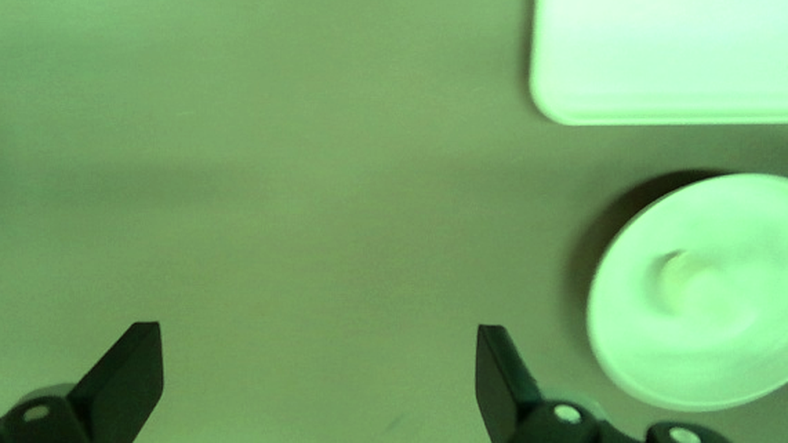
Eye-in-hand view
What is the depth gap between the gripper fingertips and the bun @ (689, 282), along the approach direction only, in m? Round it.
0.21 m.

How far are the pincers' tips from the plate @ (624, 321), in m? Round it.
0.35 m.

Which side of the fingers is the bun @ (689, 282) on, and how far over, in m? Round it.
Right 0.25 m.

